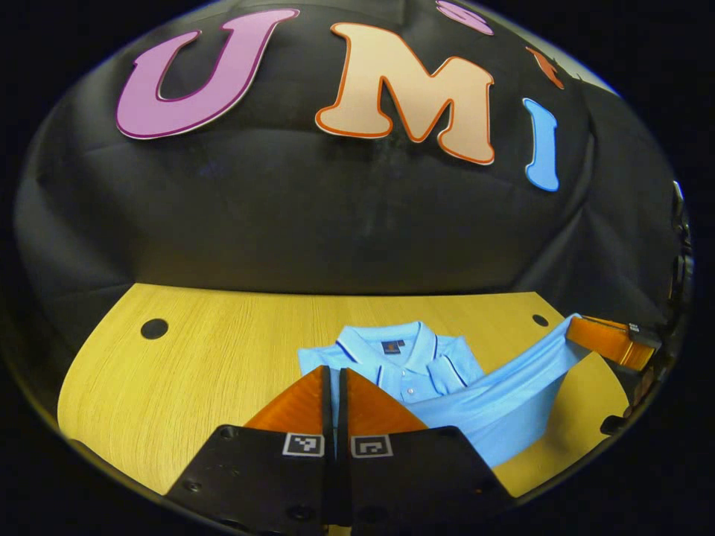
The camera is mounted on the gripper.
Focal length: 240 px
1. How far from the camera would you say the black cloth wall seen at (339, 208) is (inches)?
13.6 inches.
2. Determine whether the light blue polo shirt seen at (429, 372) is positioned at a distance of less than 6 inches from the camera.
No.
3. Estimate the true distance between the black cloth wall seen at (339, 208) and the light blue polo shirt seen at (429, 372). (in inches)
11.8 inches.
